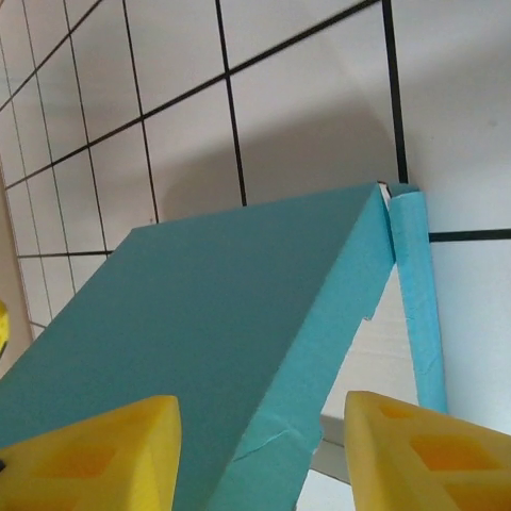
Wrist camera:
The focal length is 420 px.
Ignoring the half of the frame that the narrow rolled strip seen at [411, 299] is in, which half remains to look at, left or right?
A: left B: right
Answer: A
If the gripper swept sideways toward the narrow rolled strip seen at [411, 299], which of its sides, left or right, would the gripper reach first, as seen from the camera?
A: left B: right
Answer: A
